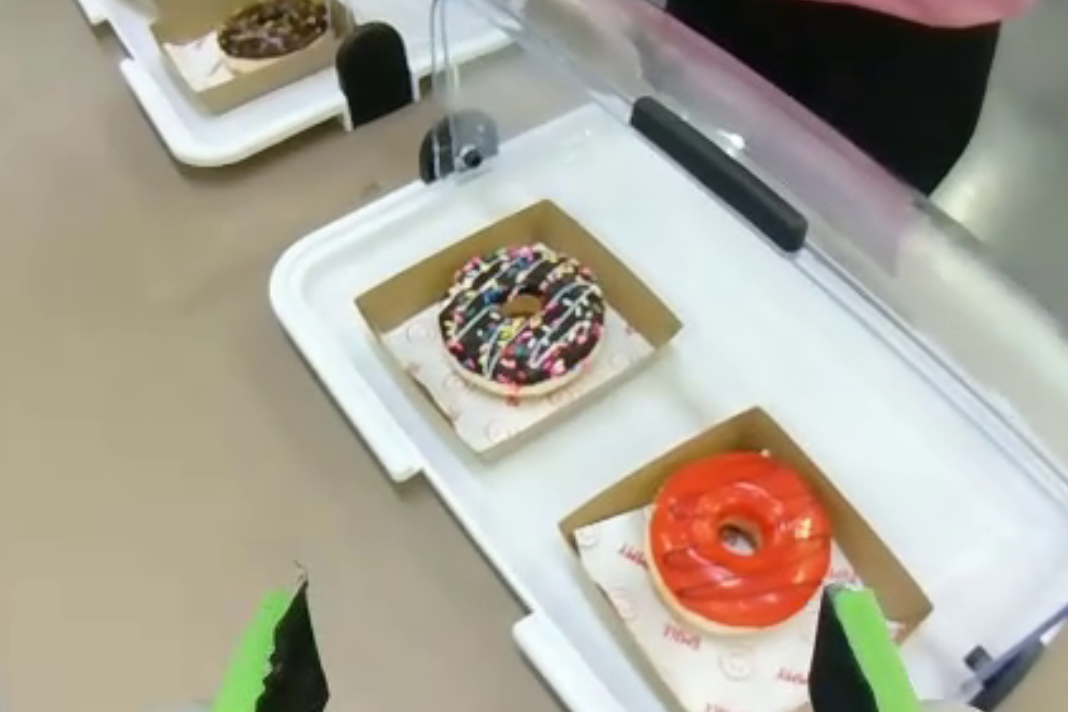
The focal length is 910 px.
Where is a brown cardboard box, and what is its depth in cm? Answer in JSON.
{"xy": [188, 21], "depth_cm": 70.7}
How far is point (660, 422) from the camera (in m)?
0.505
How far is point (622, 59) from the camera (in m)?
0.397
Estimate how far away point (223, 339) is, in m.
0.542
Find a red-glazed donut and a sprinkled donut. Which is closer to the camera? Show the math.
Red-glazed donut: pixel (738, 539), depth ≈ 44.9 cm
Sprinkled donut: pixel (526, 306), depth ≈ 52.3 cm
Comparison: 44.9 < 52.3
Answer: red-glazed donut
